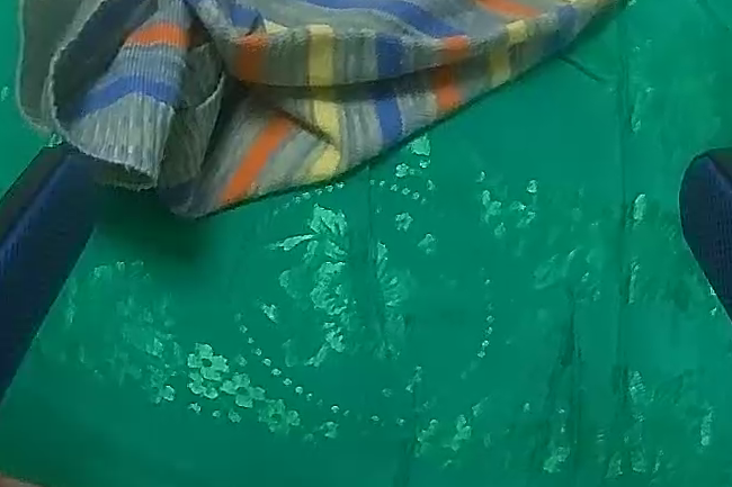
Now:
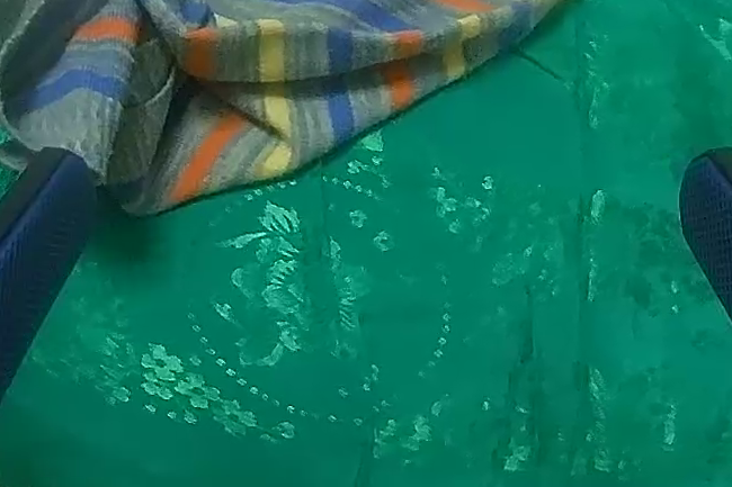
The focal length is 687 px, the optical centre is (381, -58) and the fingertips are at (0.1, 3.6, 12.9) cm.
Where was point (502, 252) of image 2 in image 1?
[545, 256]
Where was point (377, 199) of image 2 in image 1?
[424, 202]
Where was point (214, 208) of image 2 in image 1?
[262, 211]
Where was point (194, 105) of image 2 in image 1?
[243, 109]
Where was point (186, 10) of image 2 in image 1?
[235, 16]
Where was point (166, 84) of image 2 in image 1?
[216, 89]
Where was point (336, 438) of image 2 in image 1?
[377, 438]
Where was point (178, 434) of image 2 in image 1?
[219, 433]
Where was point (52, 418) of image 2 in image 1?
[91, 417]
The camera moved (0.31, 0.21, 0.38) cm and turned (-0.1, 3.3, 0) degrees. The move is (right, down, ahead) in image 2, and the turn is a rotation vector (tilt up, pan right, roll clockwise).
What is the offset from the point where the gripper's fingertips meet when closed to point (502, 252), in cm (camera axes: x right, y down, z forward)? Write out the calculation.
Same point in image 1: (545, 256)
Lens distortion: too large to triangulate
Estimated depth ≈ 23.7 cm
Right of the camera ≈ 4.6 cm
Down from the camera ≈ 11.7 cm
Offset = (right, down, depth) - fingertips = (4.6, 11.7, 23.7) - (0.1, 3.6, 12.9) = (4.5, 8.1, 10.8) cm
Is that point where the fingertips would close? no
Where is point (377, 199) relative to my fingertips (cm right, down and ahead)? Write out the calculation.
Same point in image 1: (424, 202)
Lens distortion: small
With the camera's turn undone = (424, 202) rotated by (0.1, -3.3, 0) degrees = (384, 200)
Parallax in x = 384 - 377 = 7 px, too small to triangulate
Estimated depth ≈ 25.0 cm
Right of the camera ≈ -0.1 cm
Down from the camera ≈ 9.8 cm
Offset = (right, down, depth) - fingertips = (-0.1, 9.8, 25.0) - (0.1, 3.6, 12.9) = (-0.2, 6.2, 12.1) cm
Is that point where the fingertips would close? no
